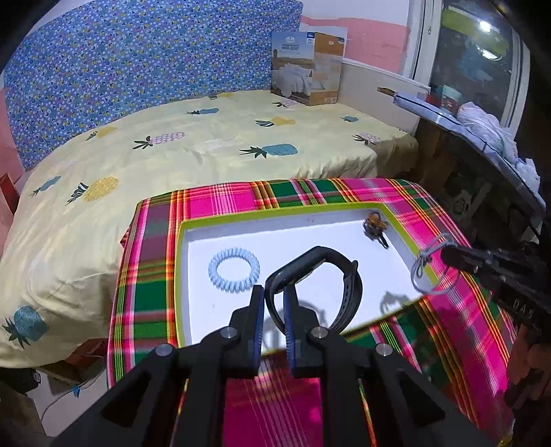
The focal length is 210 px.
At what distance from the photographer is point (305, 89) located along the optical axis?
3.537 ft

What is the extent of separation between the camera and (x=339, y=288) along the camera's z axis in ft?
0.71

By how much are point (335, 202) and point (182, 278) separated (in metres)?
0.25

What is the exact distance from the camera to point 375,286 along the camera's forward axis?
0.22m

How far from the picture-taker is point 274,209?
25.0 cm

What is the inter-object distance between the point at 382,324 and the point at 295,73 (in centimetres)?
141.4

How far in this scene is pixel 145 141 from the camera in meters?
0.63

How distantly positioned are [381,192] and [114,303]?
451 millimetres

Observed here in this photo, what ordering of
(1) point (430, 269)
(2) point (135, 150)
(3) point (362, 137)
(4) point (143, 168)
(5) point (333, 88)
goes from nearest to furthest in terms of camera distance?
(1) point (430, 269) → (4) point (143, 168) → (2) point (135, 150) → (3) point (362, 137) → (5) point (333, 88)

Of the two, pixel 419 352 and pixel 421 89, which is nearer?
pixel 419 352

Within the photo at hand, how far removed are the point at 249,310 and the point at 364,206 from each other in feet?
0.81

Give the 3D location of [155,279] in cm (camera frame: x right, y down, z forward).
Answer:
(-12.7, 4.7, 20.3)

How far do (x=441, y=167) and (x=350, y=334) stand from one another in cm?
125.7

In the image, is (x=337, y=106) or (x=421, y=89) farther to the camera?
(x=337, y=106)

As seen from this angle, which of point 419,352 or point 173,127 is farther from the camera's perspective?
point 173,127

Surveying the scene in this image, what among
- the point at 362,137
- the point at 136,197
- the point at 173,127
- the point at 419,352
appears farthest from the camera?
the point at 362,137

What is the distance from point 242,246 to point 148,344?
5.98 inches

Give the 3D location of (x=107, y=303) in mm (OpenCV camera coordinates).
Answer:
(-318, 129, 300)

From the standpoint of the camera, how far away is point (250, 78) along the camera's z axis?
1.14 metres

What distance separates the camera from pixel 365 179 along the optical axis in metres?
0.39

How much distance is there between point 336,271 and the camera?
0.762 ft

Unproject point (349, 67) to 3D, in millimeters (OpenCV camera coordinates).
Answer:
(515, -1127, 1008)

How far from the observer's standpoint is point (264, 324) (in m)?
0.18
